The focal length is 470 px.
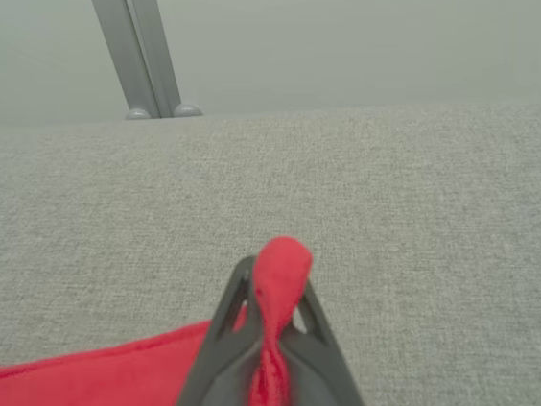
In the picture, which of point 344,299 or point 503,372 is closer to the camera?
point 503,372

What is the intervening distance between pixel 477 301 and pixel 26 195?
9.56 inches

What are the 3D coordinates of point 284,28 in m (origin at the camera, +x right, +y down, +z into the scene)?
(0.016, -0.211, 0.590)

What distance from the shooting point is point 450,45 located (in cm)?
58.8

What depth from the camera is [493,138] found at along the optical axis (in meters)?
0.280

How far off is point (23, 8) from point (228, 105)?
11.07 inches

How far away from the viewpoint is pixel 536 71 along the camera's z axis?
601 mm

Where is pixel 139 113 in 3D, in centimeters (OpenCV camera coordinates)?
(-18.3, -12.5, 66.6)

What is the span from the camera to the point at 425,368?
16.2cm

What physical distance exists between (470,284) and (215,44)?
0.500 m

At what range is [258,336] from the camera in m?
0.081

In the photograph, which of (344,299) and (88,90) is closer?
(344,299)

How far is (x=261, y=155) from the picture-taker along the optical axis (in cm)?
28.6

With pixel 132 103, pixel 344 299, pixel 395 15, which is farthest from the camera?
pixel 132 103

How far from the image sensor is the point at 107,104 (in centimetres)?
66.3

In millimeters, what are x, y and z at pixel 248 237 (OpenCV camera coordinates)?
(-10, 16, 221)

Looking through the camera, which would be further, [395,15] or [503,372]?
[395,15]

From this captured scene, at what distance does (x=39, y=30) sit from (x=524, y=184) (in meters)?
0.594

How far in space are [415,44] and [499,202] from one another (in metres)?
0.414

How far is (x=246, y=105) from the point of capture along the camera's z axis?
65.3 cm

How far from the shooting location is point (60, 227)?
0.242m

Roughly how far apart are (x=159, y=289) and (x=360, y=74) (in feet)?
1.605

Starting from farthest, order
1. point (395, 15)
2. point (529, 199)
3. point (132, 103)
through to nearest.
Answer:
1. point (132, 103)
2. point (395, 15)
3. point (529, 199)
